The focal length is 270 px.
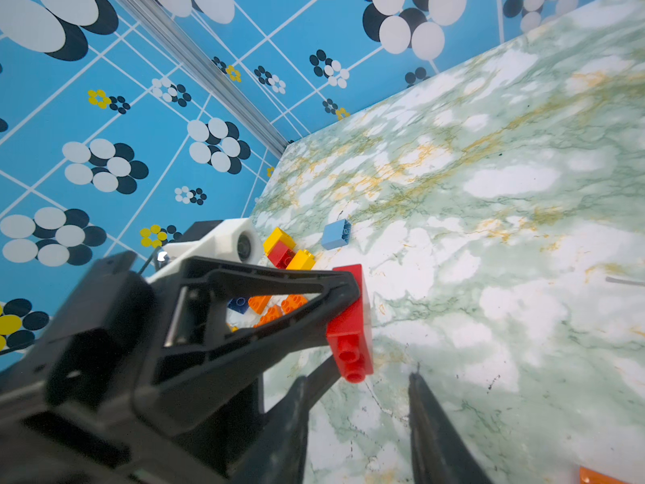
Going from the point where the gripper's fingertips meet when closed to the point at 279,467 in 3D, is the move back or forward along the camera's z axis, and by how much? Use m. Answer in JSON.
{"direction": "back", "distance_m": 0.031}

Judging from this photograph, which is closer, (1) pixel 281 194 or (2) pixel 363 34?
(2) pixel 363 34

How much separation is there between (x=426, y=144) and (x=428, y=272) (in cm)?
19.0

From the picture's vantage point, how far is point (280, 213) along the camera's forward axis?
0.562m

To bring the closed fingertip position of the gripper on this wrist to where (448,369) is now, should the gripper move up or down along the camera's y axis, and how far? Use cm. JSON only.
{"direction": "down", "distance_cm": 4.6}

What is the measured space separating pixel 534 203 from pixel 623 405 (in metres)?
0.150

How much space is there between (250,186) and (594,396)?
2.399 feet

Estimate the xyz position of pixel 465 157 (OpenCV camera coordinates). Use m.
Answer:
(0.171, -0.095, 0.305)

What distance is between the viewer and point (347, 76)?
1.833 feet

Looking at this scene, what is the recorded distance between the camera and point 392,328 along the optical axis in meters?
0.259

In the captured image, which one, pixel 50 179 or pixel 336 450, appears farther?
pixel 50 179

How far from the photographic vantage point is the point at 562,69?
276 mm

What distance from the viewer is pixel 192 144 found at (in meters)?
0.665

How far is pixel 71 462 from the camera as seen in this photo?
87 millimetres

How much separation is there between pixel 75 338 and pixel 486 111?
40.7 centimetres

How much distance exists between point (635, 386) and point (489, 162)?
0.214 meters

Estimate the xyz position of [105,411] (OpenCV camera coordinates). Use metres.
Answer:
(-0.060, 0.044, 0.083)

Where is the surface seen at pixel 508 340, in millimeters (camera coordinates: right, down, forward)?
(140, 69, 190)

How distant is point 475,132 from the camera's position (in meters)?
0.314

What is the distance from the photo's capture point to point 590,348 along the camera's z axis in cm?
15.8

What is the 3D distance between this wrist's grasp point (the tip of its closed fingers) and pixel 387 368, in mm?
165

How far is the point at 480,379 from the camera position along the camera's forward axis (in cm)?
19.1

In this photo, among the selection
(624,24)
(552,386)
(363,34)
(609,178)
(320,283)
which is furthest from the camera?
(363,34)

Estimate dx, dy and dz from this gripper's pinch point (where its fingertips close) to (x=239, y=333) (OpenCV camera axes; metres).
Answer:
(-0.045, -0.018, 0.008)

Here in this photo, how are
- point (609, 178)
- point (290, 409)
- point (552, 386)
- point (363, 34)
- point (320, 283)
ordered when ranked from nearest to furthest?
point (290, 409)
point (320, 283)
point (552, 386)
point (609, 178)
point (363, 34)

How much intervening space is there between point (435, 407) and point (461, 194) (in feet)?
0.842
